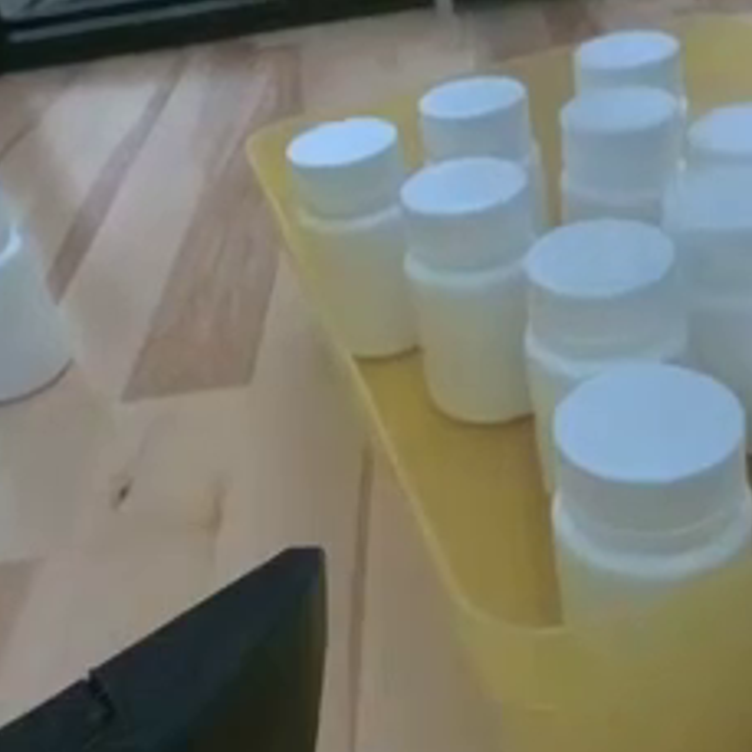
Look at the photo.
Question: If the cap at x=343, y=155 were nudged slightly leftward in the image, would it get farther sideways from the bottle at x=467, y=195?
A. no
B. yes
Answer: B

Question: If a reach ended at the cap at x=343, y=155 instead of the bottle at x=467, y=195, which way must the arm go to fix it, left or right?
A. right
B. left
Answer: A

